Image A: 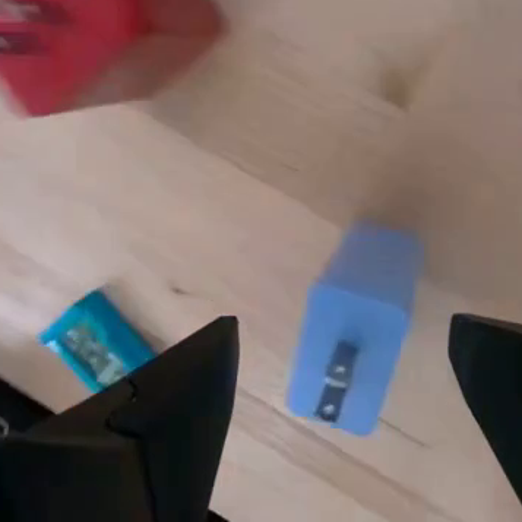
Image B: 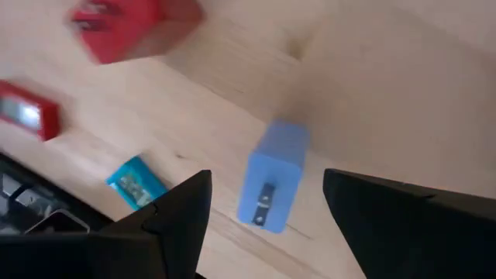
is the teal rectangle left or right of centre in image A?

left

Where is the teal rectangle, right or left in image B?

left

